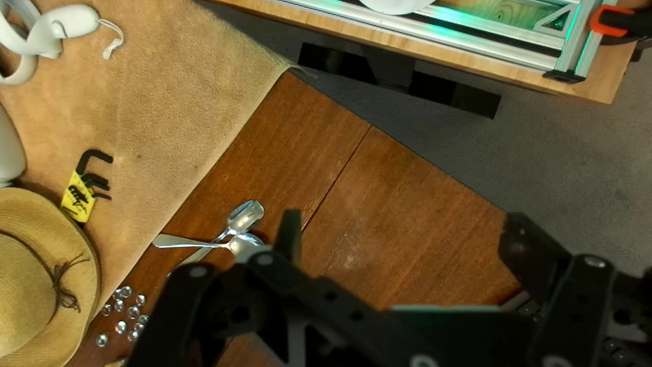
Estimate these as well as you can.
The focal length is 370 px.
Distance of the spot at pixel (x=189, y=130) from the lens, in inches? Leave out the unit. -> 22.3
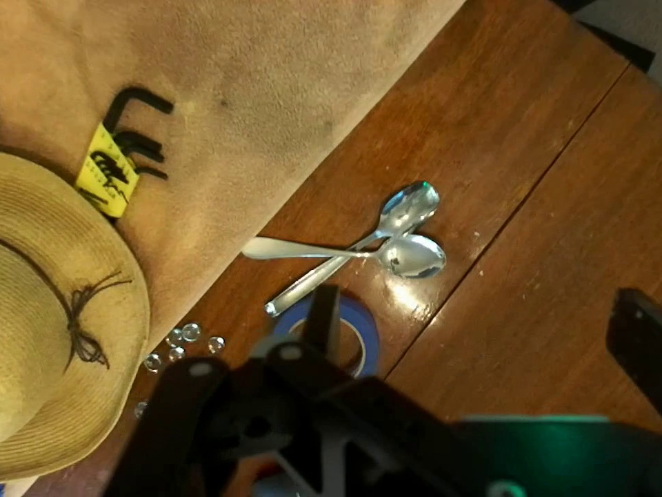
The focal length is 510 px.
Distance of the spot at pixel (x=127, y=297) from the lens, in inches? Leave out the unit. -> 19.9
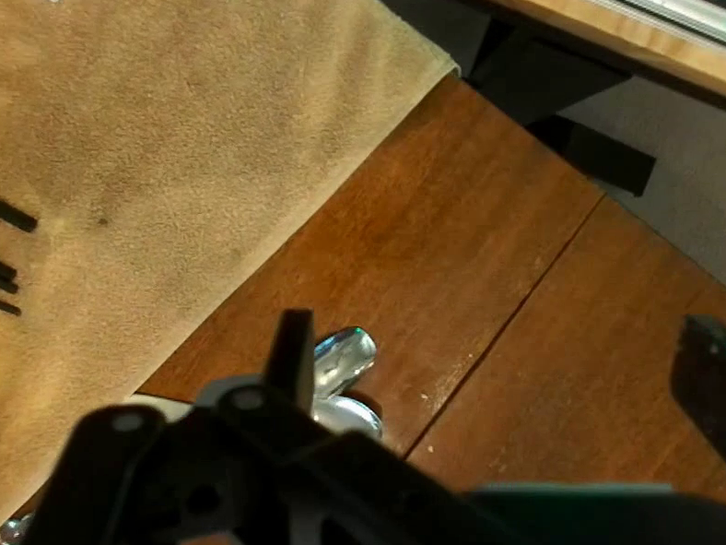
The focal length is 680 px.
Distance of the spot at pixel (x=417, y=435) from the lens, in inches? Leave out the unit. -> 20.0
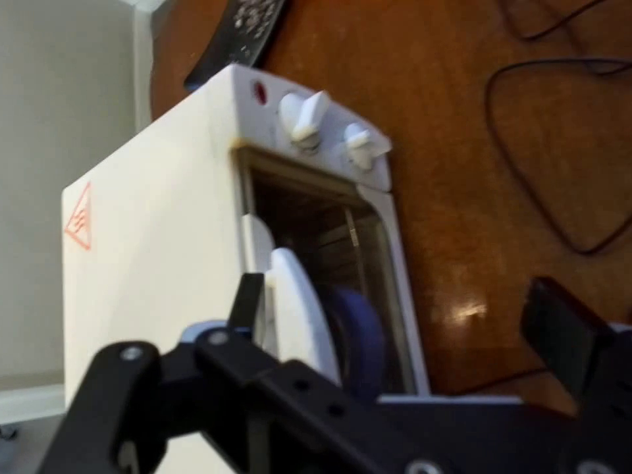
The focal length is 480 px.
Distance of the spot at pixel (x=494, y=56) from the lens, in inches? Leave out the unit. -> 15.8
